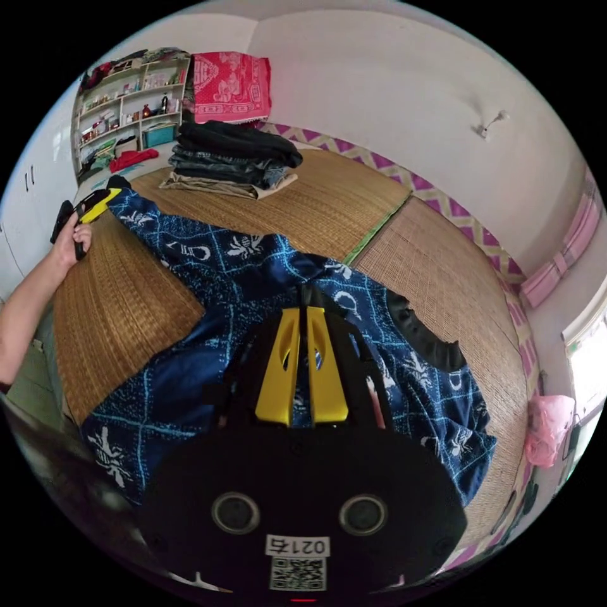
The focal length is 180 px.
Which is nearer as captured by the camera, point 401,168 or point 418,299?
point 418,299

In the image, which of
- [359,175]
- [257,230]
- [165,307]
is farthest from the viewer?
[359,175]

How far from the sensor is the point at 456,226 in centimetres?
134.1

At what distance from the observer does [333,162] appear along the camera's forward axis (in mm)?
1189

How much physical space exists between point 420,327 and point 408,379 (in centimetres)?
14.5

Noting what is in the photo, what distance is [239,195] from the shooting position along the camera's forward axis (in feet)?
1.627

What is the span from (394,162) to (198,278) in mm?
2134

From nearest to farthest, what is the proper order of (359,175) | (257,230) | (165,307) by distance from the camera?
(165,307) < (257,230) < (359,175)

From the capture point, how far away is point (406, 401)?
26.6 cm

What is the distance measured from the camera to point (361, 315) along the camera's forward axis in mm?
342

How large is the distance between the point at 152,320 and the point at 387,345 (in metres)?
0.421

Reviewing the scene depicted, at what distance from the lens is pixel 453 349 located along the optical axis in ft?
1.150

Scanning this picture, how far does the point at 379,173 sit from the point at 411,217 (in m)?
1.043

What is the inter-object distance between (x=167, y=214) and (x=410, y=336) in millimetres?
720

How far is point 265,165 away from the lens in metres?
0.434

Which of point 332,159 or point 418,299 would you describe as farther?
point 332,159

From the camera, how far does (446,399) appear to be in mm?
285

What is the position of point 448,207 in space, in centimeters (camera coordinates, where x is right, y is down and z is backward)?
(143.6, -105.9, -129.5)

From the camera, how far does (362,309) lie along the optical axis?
0.354 metres

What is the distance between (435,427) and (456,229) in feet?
6.155

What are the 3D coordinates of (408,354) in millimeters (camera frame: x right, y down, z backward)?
(206, 85, -324)

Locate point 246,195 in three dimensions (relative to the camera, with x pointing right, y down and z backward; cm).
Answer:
(-19.6, -38.0, -50.0)

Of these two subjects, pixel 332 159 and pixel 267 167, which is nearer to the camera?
pixel 267 167
